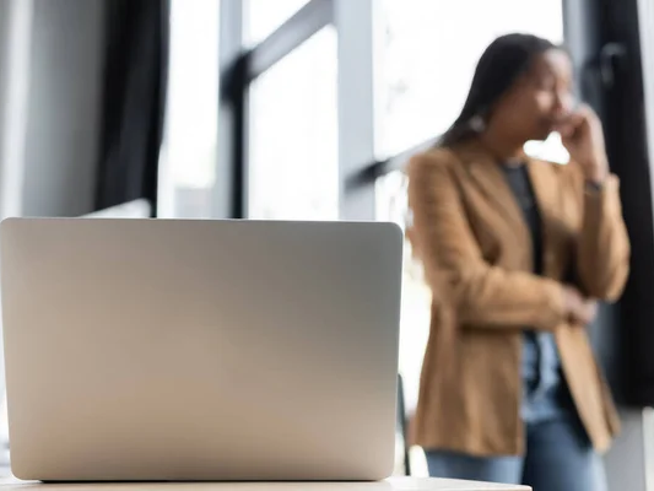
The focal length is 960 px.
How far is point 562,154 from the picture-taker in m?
2.23

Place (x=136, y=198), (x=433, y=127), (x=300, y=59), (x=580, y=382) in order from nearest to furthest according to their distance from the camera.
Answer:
(x=580, y=382), (x=433, y=127), (x=300, y=59), (x=136, y=198)

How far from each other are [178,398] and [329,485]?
0.58ft

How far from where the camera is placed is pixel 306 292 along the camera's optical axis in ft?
3.26

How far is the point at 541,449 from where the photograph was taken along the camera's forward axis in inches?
70.6

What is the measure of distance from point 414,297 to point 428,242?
0.86m

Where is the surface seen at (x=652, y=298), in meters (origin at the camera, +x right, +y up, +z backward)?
(0.68, -0.11, -2.01)

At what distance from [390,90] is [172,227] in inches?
82.6

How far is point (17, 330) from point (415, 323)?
186 centimetres

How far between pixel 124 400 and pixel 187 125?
10.9 feet

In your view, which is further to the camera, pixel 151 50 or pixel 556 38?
pixel 151 50

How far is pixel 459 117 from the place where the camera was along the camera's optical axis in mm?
1988

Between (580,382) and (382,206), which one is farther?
(382,206)

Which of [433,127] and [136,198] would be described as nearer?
[433,127]

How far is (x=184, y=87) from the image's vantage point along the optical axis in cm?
422

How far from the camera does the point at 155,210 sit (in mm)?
4156

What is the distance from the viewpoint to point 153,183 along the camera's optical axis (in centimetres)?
418

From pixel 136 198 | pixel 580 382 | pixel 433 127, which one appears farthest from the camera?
pixel 136 198

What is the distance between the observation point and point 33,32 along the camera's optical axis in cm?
435

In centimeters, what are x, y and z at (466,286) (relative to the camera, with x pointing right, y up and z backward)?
(26, -8, -181)

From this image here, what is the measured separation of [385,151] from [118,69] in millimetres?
1926

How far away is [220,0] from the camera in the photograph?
4055 millimetres

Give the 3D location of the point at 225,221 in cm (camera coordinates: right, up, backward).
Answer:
(-10, 2, -98)
